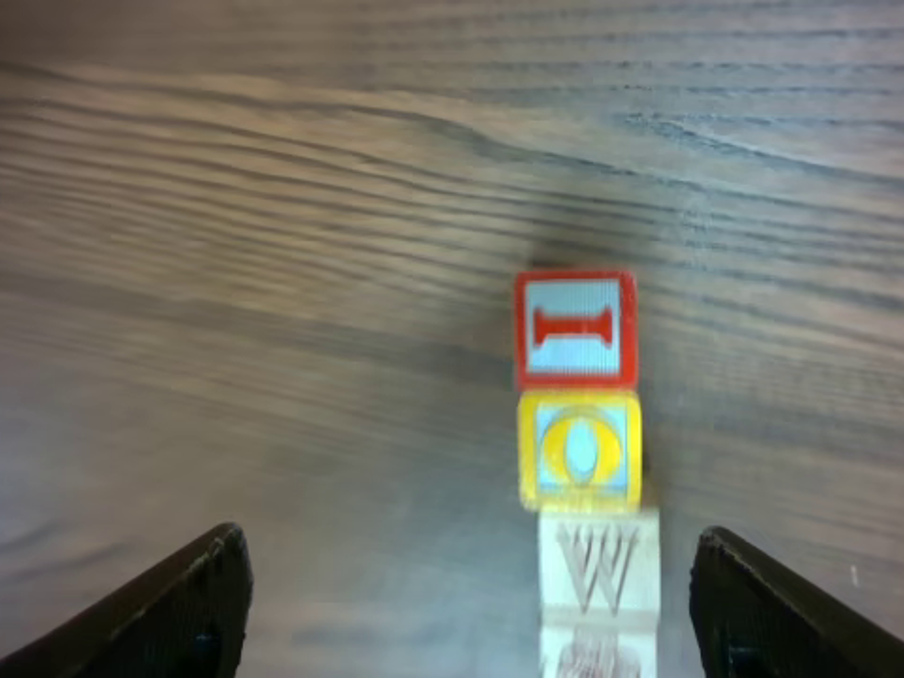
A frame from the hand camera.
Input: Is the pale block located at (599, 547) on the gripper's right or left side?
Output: right
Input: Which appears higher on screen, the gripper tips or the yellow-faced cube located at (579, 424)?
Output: The yellow-faced cube located at (579, 424).
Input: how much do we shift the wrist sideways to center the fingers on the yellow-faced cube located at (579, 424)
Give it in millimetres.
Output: 28 right
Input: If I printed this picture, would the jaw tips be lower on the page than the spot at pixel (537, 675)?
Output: No.
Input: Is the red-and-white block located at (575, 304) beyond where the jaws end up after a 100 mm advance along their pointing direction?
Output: No.
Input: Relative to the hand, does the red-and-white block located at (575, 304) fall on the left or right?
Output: right
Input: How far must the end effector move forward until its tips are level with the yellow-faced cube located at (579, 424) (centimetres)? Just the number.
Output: 6.0
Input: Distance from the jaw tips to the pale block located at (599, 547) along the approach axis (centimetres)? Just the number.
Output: 4.9
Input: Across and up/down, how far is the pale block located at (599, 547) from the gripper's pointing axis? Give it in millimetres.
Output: 34 right; 43 down
